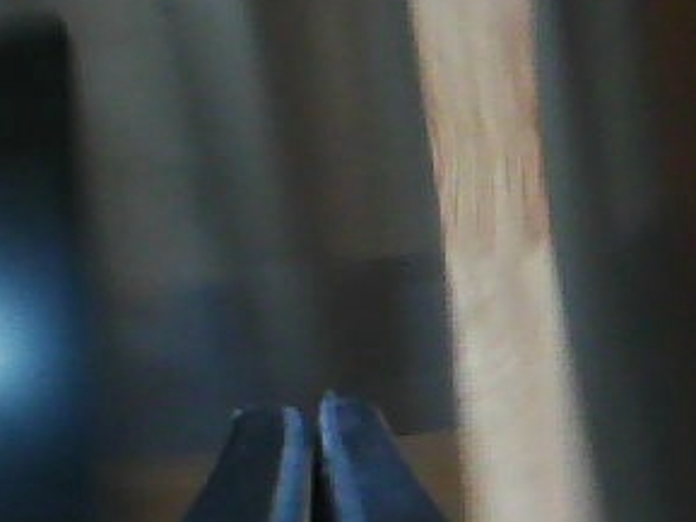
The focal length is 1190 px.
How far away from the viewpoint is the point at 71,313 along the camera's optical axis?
511 millimetres

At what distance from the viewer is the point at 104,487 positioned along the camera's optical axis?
507 mm

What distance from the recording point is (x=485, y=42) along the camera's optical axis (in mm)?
253

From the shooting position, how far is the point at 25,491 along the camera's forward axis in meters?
0.512

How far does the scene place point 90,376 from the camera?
51.0 cm

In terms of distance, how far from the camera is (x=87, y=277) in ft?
1.689

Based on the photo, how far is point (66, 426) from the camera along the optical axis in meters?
0.511

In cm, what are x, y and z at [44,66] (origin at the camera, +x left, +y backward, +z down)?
(13.7, -52.9, -8.8)

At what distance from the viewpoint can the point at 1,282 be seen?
1.691ft

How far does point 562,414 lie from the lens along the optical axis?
273 mm
